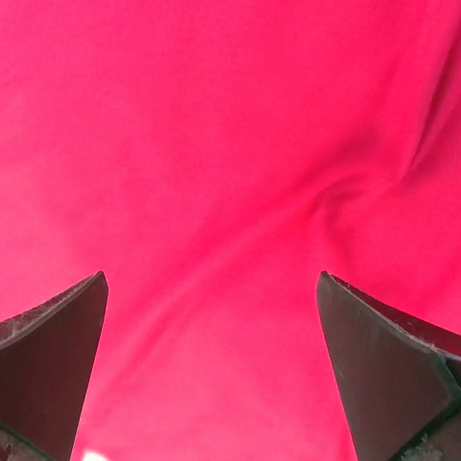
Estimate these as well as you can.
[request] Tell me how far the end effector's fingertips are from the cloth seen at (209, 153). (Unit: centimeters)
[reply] The cloth seen at (209, 153) is 11.5 cm away.
